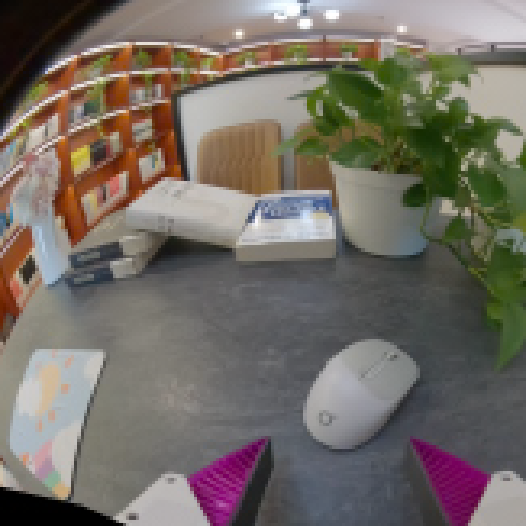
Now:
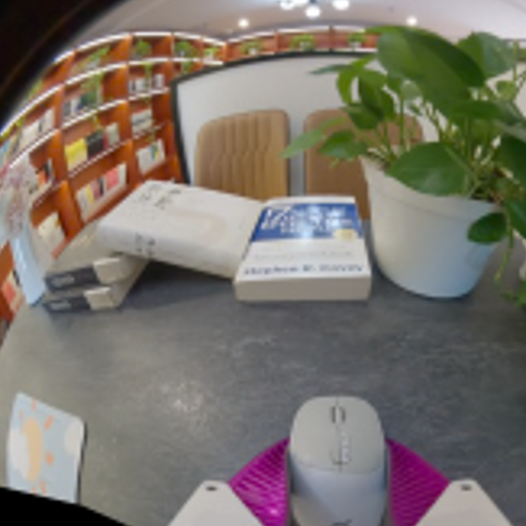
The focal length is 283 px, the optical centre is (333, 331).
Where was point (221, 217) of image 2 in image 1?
[224, 205]
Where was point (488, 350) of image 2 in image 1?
[430, 290]
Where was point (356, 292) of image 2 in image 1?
[325, 251]
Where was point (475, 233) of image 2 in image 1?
[408, 200]
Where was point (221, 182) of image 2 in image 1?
[222, 183]
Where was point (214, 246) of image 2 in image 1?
[220, 224]
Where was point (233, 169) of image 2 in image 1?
[232, 175]
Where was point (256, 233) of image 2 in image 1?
[252, 217]
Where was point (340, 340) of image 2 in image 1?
[311, 283]
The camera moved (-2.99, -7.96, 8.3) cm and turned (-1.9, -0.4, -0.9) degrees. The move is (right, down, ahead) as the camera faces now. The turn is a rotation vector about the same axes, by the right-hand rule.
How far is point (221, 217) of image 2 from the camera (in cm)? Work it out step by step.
In image 1: (224, 205)
Lens distortion: too large to triangulate
Estimated depth ≈ 32.5 cm
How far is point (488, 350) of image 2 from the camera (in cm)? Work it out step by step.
In image 1: (430, 290)
Lens distortion: too large to triangulate
Estimated depth ≈ 25.0 cm
